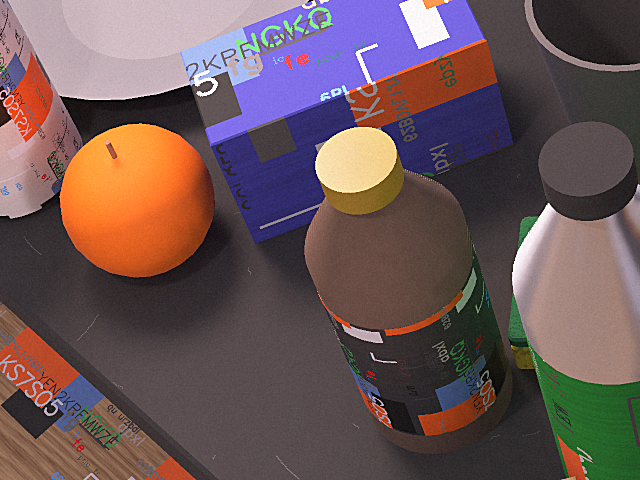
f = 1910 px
What depth would a depth sensor at the camera report for the box near 339,86? Answer in a sentence.
Measured from the camera, the box near 339,86 is 821 mm away.
depth of point 252,85
Tell me briefly.
Judging by eye, point 252,85 is 834 mm from the camera.
How far does the camera sit from the bottle near 406,297? Answer in a sentence.
Measured from the camera, the bottle near 406,297 is 701 mm away.
Say which is more distant from the camera: point 461,286 or point 101,260. Answer in a sentence.
Looking at point 461,286 and point 101,260, the one further back is point 101,260.
Work out how far point 555,378 is from the camera's viewpoint. Tell me briefly.
Judging by eye, point 555,378 is 661 mm from the camera.
camera to point 558,442 distance pls
Tell me briefly.
The depth of point 558,442 is 716 mm.
Give an estimate of the distance between point 101,260 and the bottle near 406,297. Answer in a sentence.
The vector from point 101,260 to the bottle near 406,297 has a length of 198 mm.
